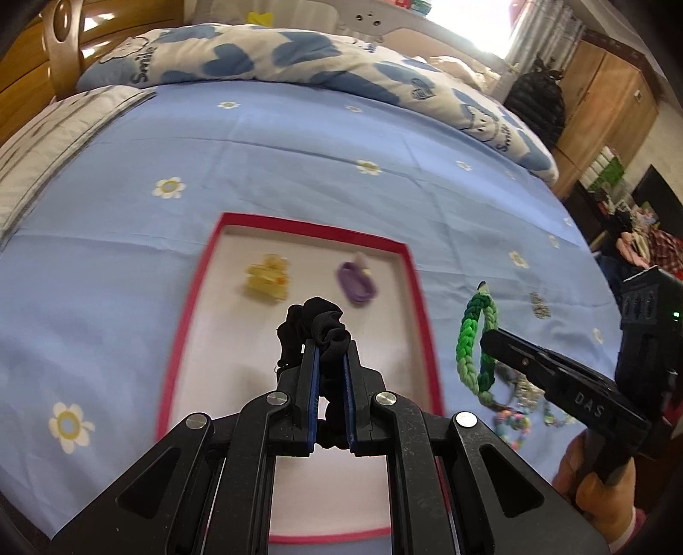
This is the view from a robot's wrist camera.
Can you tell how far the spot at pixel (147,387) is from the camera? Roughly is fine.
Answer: The estimated depth of the spot at pixel (147,387) from the camera is 16 cm.
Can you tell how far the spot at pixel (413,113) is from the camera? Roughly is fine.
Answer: The estimated depth of the spot at pixel (413,113) from the camera is 67 cm.
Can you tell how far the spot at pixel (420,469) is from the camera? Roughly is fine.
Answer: The estimated depth of the spot at pixel (420,469) from the camera is 5 cm.
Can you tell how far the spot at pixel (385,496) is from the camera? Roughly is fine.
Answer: The estimated depth of the spot at pixel (385,496) from the camera is 15 cm.
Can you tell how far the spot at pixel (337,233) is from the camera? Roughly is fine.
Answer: The estimated depth of the spot at pixel (337,233) from the camera is 29 cm.
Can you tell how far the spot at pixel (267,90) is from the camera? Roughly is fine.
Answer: The estimated depth of the spot at pixel (267,90) from the camera is 55 cm.
